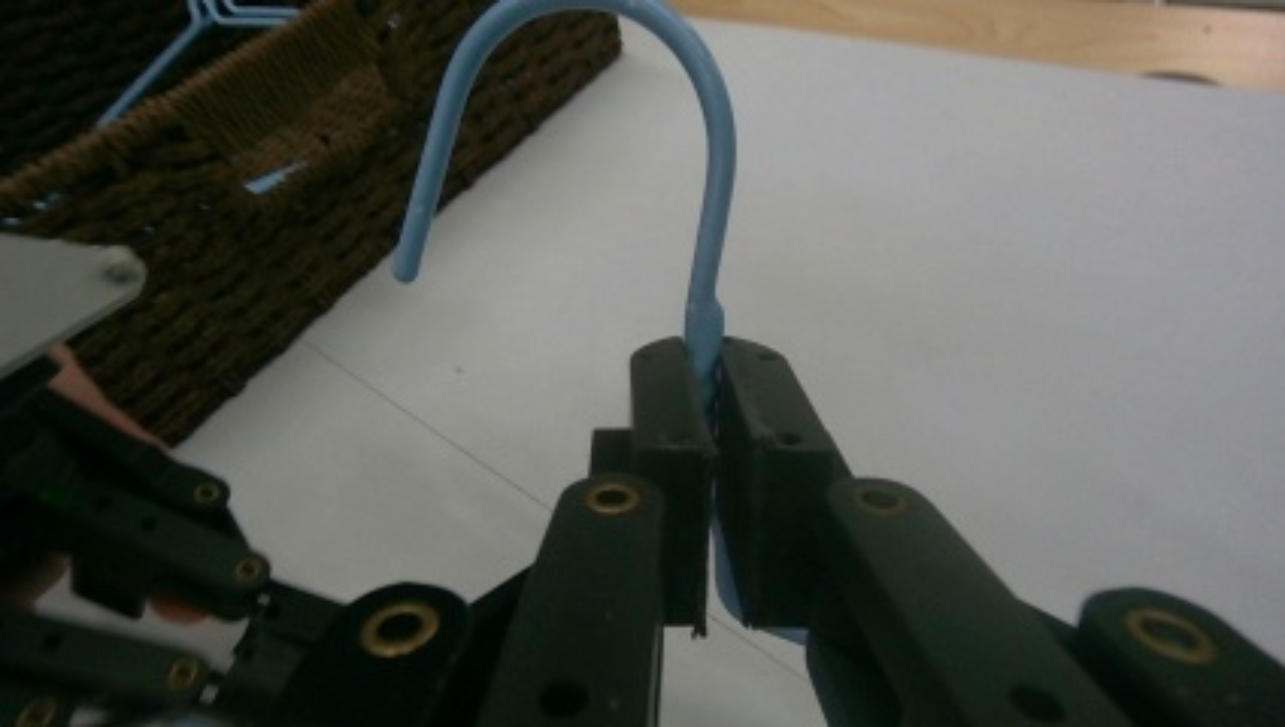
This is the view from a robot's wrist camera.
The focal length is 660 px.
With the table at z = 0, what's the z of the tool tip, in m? 0.107
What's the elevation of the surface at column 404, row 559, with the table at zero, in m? 0.000
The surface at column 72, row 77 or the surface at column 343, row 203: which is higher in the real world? surface at column 72, row 77
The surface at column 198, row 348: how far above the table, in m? 0.028
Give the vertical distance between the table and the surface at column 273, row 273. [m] 0.031
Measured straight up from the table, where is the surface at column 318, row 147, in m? 0.062
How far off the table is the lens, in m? 0.201
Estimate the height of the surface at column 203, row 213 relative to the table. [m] 0.072
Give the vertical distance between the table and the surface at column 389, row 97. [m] 0.062
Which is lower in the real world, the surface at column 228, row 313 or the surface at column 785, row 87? surface at column 785, row 87
